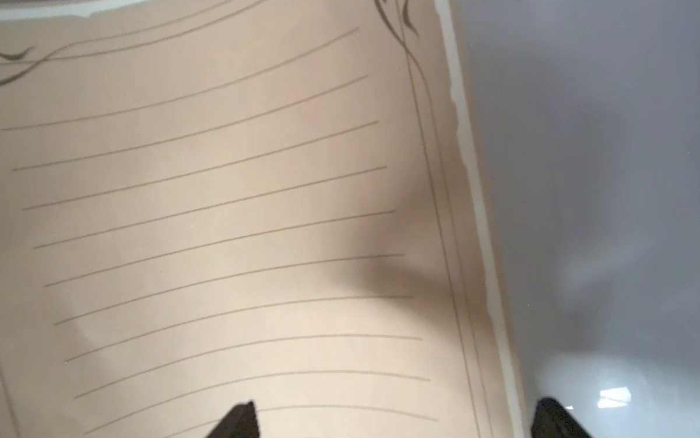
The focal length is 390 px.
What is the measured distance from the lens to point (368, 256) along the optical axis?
125 mm

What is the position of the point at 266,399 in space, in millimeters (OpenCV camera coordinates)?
(-29, 61, 149)

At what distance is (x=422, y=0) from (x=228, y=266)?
0.10 m

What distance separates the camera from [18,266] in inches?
5.64

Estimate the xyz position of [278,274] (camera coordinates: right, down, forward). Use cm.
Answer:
(-2.3, 1.7, 13.6)

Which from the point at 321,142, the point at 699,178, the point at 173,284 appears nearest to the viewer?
the point at 699,178

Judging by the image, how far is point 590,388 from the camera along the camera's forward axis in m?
0.10

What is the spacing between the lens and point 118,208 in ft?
0.47

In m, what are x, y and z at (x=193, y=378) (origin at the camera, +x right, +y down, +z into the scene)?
(-0.057, 0.054, 0.153)

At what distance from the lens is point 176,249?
14.3 centimetres

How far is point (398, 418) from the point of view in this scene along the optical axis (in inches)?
5.19

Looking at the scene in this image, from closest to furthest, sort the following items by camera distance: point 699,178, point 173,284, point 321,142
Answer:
point 699,178
point 321,142
point 173,284

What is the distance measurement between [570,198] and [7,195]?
17.6 cm

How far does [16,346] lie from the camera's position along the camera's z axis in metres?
0.14

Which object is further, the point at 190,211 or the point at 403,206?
the point at 190,211

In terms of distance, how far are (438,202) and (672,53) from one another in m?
0.07

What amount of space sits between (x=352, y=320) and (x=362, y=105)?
65 millimetres

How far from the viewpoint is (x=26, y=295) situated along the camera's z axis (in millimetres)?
144

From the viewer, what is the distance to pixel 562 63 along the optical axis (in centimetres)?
9.3

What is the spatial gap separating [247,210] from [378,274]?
0.05m

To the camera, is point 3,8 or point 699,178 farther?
point 3,8

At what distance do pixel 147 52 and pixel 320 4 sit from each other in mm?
62
